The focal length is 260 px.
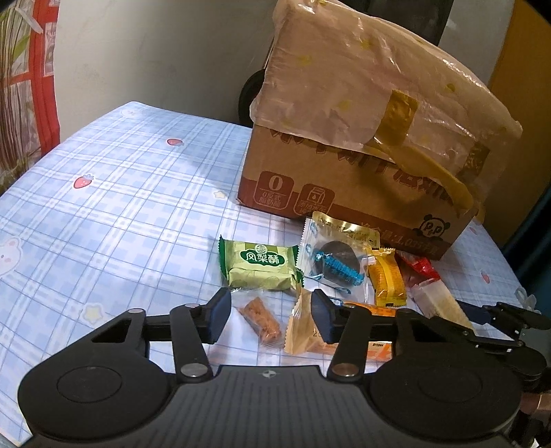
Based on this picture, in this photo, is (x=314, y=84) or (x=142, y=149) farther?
(x=142, y=149)

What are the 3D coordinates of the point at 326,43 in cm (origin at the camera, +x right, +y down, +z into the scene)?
(4.6, -15.2, 16.2)

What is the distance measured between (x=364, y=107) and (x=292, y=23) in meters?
0.095

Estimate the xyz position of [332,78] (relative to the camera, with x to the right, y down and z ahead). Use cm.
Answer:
(5.3, -12.9, 18.1)

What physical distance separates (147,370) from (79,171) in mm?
316

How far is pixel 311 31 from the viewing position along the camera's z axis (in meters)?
0.156

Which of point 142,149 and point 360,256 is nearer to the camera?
point 360,256

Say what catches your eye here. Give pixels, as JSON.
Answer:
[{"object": "small clear-wrapped brown bar", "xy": [260, 323]}]

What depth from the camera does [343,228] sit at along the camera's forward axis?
27.6cm

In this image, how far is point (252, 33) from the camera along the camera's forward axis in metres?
1.130

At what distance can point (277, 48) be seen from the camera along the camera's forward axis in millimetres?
173

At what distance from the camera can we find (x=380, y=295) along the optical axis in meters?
0.231

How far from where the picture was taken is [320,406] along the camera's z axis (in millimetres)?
47

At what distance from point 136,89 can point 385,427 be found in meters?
1.250

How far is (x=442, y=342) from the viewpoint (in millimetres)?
68

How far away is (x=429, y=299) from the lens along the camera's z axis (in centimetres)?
22.8

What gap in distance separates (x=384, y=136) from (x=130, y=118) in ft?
1.424

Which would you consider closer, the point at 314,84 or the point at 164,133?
the point at 314,84
